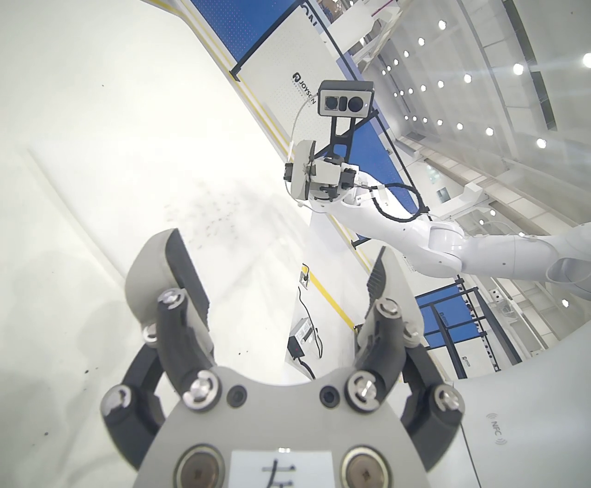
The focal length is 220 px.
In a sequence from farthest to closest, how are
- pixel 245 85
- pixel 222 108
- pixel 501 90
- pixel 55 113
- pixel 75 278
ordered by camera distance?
pixel 501 90 → pixel 245 85 → pixel 222 108 → pixel 55 113 → pixel 75 278

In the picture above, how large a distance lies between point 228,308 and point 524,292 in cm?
681.6

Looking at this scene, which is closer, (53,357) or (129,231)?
(53,357)

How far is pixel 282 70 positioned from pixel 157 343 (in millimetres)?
3086

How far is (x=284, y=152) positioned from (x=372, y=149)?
1.083m

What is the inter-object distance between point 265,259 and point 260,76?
2.922m

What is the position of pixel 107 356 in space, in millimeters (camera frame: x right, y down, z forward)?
(-127, 79, 148)

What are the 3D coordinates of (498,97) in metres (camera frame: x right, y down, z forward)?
(4.031, -2.785, 3.810)

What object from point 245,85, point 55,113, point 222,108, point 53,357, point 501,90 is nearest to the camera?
point 53,357

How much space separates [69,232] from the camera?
0.516ft

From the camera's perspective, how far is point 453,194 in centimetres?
556.2

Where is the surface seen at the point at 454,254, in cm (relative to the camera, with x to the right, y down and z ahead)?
(35.5, 2.3, 45.4)

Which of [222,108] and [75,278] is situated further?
[222,108]

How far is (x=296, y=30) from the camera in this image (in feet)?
7.163

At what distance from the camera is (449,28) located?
147.09 inches

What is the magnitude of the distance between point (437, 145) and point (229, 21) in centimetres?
585.1

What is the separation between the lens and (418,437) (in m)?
0.060

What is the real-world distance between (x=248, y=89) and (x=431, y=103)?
530.2 cm

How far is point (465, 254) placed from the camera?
0.447 metres

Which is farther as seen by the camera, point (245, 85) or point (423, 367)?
point (245, 85)

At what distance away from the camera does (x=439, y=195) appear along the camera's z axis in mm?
5701

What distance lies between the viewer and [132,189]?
21.5 centimetres

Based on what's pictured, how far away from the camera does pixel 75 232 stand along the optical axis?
0.161 m
